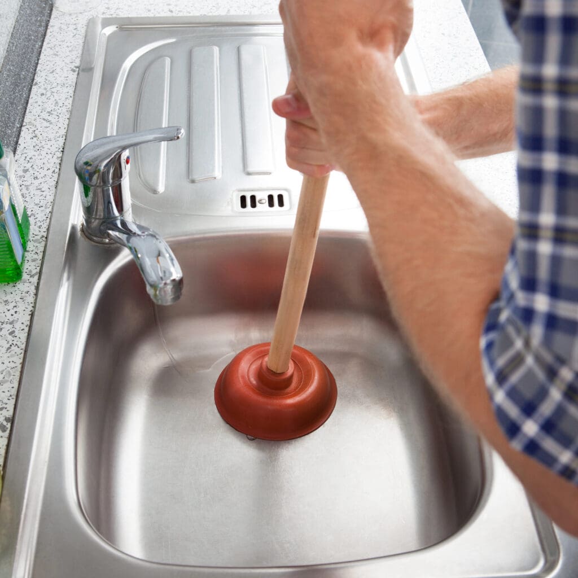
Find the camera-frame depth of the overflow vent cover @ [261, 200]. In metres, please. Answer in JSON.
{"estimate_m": 1.178}
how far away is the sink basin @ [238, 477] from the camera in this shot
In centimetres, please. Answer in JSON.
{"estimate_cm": 105.8}
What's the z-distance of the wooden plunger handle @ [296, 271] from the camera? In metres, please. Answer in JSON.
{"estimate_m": 1.001}
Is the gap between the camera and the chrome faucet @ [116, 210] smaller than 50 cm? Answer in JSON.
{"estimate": false}
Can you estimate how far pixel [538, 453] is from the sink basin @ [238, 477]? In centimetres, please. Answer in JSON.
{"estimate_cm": 44.8}
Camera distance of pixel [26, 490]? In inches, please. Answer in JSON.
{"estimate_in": 35.3}
